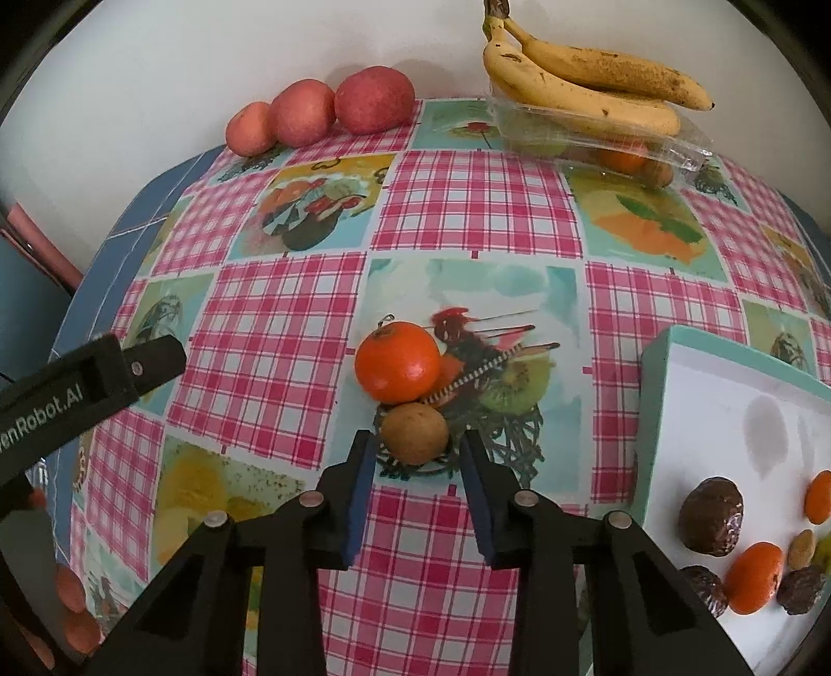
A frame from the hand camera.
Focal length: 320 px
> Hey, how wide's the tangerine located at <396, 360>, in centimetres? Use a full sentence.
The tangerine located at <396, 360> is roughly 3.5 cm across.
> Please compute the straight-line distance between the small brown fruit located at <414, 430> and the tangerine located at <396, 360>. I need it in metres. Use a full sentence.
The small brown fruit located at <414, 430> and the tangerine located at <396, 360> are 0.028 m apart.
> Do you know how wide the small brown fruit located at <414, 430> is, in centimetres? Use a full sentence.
To grasp the small brown fruit located at <414, 430>, the gripper must open about 2.5 cm.
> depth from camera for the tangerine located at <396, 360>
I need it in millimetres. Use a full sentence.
Measured from the camera, the tangerine located at <396, 360> is 123 mm away.
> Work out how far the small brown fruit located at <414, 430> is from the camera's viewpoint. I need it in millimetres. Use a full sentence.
The depth of the small brown fruit located at <414, 430> is 119 mm.
